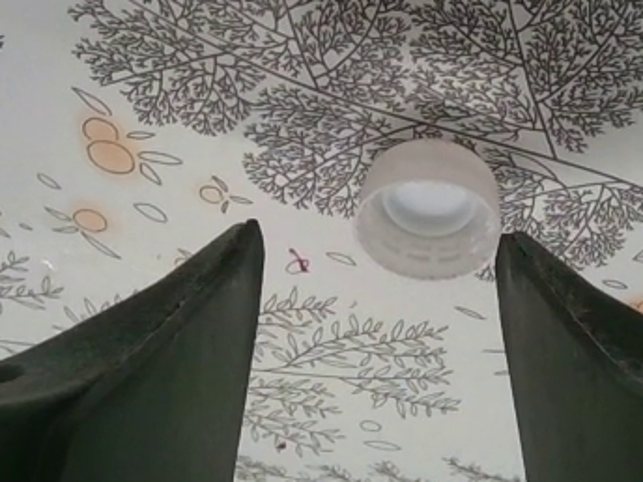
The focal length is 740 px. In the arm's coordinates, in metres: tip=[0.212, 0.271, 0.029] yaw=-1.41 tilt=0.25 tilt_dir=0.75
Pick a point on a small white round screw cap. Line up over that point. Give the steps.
Small white round screw cap: at (428, 208)
Where the gripper would land: (383, 221)
Gap right in the picture: about 0.009 m
Gap up in the picture: about 0.001 m
Picture right, in the arm's axes = (cos(yaw), sin(yaw)) = (cos(-1.41), sin(-1.41)) = (0.160, -0.987)
Picture up, in the arm's axes = (-sin(yaw), cos(yaw)) = (0.987, 0.160)
Move = gap right * picture right + gap up * picture up = 0.009 * (0.160, -0.987) + 0.001 * (0.987, 0.160) = (0.002, -0.009) m
Goal = tip + move = (0.212, 0.271) + (0.002, -0.009) = (0.214, 0.262) m
Distance to move = sqrt(0.002^2 + (-0.009)^2) = 0.009 m
Lined up before the move (within 0.02 m)? 0.009 < 0.02, so yes
